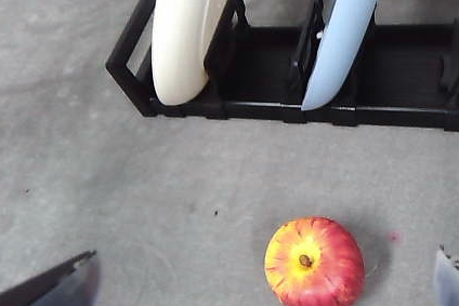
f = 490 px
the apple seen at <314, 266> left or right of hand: right
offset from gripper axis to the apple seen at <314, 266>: right by 25mm; down by 112mm
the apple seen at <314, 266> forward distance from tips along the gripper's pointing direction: 175mm
